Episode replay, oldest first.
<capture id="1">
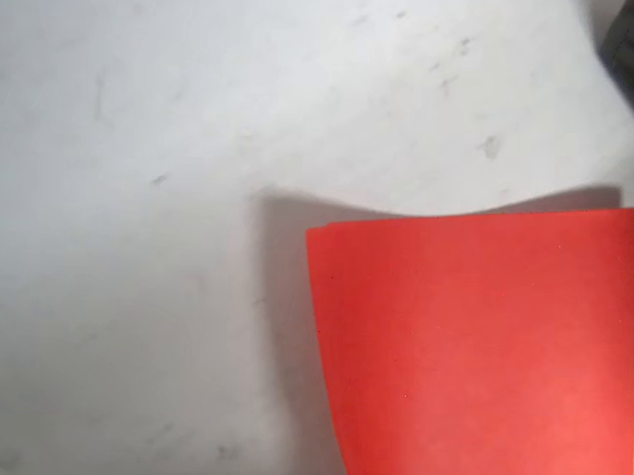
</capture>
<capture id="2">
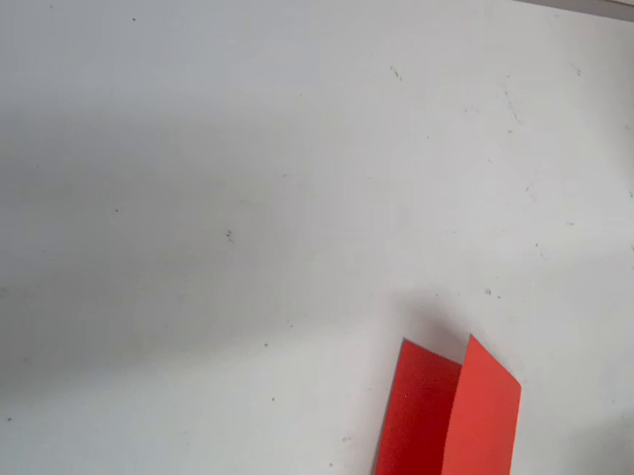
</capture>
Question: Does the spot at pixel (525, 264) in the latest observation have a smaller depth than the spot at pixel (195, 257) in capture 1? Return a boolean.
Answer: false

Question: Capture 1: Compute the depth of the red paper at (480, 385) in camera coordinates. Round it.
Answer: 9 centimeters

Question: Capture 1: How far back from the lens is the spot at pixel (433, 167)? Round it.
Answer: 9 centimeters

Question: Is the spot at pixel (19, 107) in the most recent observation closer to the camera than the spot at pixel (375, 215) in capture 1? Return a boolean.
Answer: false

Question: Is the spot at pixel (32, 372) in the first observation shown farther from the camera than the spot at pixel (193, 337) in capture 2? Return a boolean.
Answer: false

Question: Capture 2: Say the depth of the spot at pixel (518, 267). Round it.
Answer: 29 centimeters

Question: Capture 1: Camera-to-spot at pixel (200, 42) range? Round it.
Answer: 8 centimeters

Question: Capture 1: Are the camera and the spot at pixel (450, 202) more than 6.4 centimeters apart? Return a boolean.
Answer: true

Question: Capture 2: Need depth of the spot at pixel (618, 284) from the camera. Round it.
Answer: 31 centimeters

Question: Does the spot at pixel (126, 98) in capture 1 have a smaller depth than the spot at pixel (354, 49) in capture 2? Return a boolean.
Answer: true

